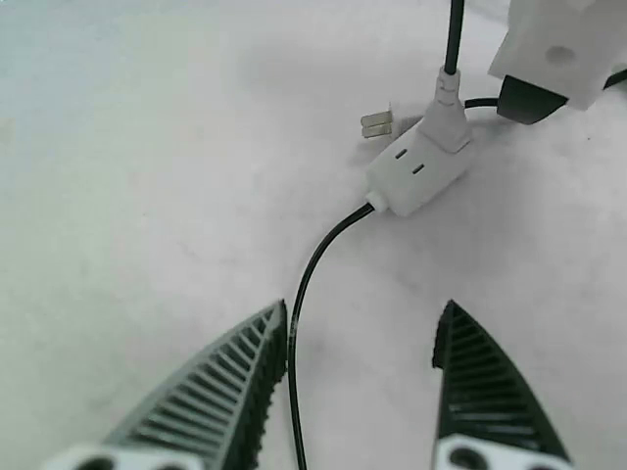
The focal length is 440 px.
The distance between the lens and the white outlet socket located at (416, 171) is 0.208 m.
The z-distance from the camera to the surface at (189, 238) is 0.239 m.
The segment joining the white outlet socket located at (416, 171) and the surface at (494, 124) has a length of 0.050 m.
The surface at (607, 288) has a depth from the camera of 0.180 m.
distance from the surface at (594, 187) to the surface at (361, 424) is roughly 0.145 m
